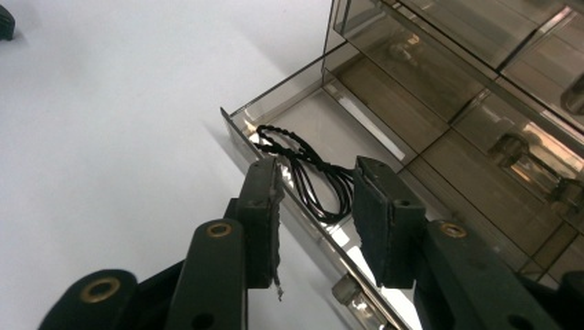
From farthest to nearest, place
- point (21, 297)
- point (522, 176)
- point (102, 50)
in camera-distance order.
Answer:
point (102, 50)
point (21, 297)
point (522, 176)

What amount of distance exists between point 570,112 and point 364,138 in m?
0.096

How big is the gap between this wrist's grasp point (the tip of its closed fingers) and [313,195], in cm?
4.9

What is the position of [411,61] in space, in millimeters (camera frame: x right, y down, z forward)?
(54, -47, 134)

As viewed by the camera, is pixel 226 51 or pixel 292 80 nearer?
pixel 292 80

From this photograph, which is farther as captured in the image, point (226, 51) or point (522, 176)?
point (226, 51)

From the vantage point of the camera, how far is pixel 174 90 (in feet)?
0.623

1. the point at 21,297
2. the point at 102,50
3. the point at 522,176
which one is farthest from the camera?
the point at 102,50

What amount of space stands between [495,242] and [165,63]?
0.725 feet

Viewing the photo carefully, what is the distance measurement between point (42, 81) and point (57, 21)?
5.5 cm

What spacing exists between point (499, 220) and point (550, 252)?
0.088 feet

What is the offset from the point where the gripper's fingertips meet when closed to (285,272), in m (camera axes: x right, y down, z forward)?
(-0.011, 0.044, 0.034)

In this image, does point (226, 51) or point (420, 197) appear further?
point (226, 51)

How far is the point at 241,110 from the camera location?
0.151 meters

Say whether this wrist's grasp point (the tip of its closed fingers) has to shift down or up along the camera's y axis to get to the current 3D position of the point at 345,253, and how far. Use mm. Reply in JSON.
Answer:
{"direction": "down", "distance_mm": 28}

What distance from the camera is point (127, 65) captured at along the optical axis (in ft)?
0.647

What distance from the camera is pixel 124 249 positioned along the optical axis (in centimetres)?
14.9

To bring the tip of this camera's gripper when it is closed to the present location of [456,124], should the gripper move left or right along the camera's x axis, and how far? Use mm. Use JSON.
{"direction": "right", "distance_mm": 65}

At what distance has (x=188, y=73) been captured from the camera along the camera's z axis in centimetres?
19.6

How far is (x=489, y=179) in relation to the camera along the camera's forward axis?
0.166 meters

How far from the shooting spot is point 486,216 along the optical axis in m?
0.157

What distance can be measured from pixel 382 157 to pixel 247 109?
81 mm

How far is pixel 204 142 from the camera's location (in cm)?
17.5

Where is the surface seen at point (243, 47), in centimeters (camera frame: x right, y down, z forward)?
(-3.3, -8.2, 20.6)

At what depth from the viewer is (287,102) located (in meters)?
0.177

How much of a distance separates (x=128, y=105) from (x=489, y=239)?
0.717 ft

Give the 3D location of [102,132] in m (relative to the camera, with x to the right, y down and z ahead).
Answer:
(-0.112, -0.020, 0.176)
